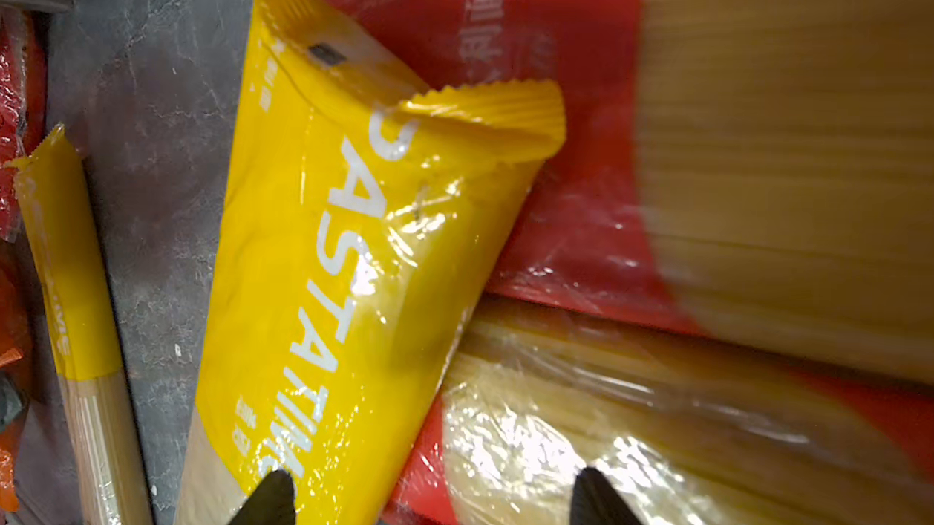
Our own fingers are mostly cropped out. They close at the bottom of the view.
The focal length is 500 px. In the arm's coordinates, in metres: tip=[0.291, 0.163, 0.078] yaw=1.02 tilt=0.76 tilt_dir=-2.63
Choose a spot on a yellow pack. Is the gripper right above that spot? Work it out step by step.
Yellow pack: pixel (381, 174)
Going straight down, the gripper lands at: (518, 418)
Gap right in the image ≈ -0.013 m
Gap up in the image ≈ 0.056 m
Image right, in the arm's axes = (cos(yaw), sin(yaw)) = (cos(1.02), sin(1.02)) = (0.523, 0.852)
Image up, in the arm's axes = (-sin(yaw), cos(yaw)) = (-0.852, 0.523)
Move = gap right · image right + gap up · image up = -0.013 · (0.523, 0.852) + 0.056 · (-0.852, 0.523) = (-0.055, 0.018) m
Goal = tip + move = (0.291, 0.163) + (-0.055, 0.018) = (0.236, 0.181) m
Distance to move = √((-0.055)² + 0.018²) = 0.058 m
Lined up (within 0.02 m)? 0.058 ≥ 0.02, so no
